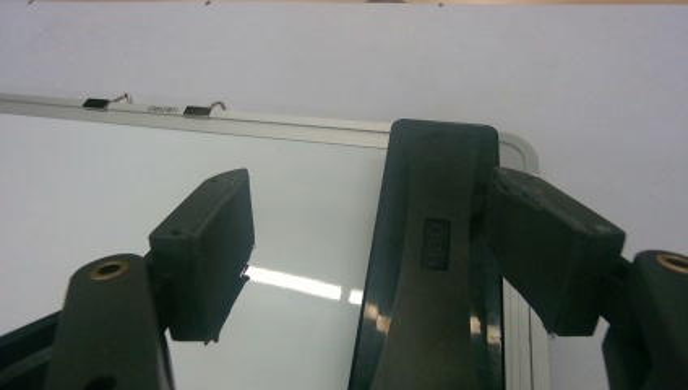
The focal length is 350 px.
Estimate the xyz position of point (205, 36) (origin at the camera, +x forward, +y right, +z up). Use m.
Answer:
(0.288, -0.113, 0.129)

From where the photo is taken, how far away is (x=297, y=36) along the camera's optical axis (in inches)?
10.78

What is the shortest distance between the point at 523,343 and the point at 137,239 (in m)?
0.194

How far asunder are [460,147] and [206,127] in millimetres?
153

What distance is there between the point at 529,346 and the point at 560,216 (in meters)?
0.095

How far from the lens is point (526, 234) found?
84mm

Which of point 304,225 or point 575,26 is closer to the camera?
point 304,225

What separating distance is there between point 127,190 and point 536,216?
0.213 meters

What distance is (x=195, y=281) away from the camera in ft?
0.232

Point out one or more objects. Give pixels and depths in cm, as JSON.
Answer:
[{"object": "long black block", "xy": [435, 236], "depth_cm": 13.9}]

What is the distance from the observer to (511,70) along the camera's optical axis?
230 millimetres

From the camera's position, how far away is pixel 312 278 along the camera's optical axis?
0.169 meters

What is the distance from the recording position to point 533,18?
254 millimetres

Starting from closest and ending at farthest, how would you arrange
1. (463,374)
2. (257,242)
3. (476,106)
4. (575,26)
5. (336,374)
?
(463,374) → (336,374) → (257,242) → (476,106) → (575,26)

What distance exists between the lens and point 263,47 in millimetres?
271

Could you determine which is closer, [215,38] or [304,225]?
[304,225]

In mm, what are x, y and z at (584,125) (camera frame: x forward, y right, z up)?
(202, 139, 40)

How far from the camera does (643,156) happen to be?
18.7 centimetres
